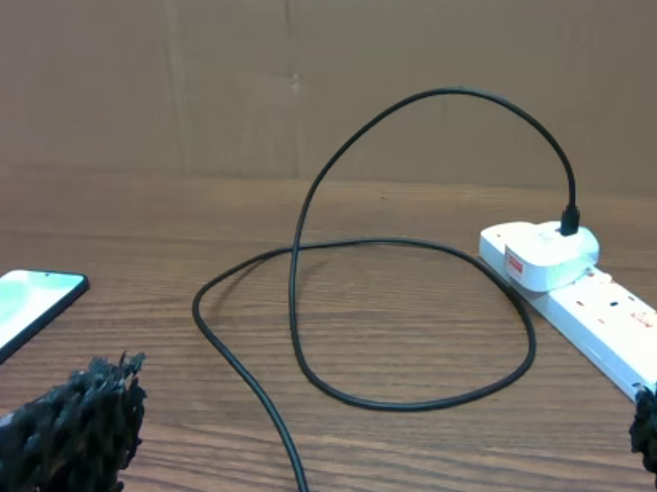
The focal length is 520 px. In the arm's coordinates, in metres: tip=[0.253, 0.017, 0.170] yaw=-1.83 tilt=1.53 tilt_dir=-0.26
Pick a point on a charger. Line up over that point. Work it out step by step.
Charger: pixel (406, 239)
Going straight down, the gripper lands: below the image
Offset right in the image ≈ 0.003 m
Offset up in the image ≈ 0.369 m
Image right, in the arm's axes = (cos(yaw), sin(yaw)) = (cos(-1.83), sin(-1.83)) = (-0.256, -0.967)
Image up, in the arm's axes = (-sin(yaw), cos(yaw)) = (0.967, -0.256)
Move = offset right * image right + offset up * image up = 0.003 * (-0.256, -0.967) + 0.369 * (0.967, -0.256) = (0.356, -0.097) m
Target = tip + move = (0.253, 0.017) + (0.356, -0.097) = (0.609, -0.080) m
Distance to move = sqrt(0.356^2 + (-0.097)^2) = 0.369 m
Lined up to begin with (within 0.02 m)? 0.369 >= 0.02, so no
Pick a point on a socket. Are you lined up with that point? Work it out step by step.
Socket: pixel (608, 316)
Going straight down, the gripper lands: below the image
Offset right in the image ≈ 0.145 m
Offset up in the image ≈ 0.222 m
Image right, in the arm's axes = (cos(yaw), sin(yaw)) = (cos(-1.83), sin(-1.83)) = (-0.256, -0.967)
Image up, in the arm's axes = (-sin(yaw), cos(yaw)) = (0.967, -0.256)
Move = offset right * image right + offset up * image up = 0.145 * (-0.256, -0.967) + 0.222 * (0.967, -0.256) = (0.178, -0.197) m
Target = tip + move = (0.253, 0.017) + (0.178, -0.197) = (0.431, -0.180) m
Distance to move = sqrt(0.178^2 + (-0.197)^2) = 0.266 m
Lined up (within 0.02 m)? 0.266 >= 0.02, so no
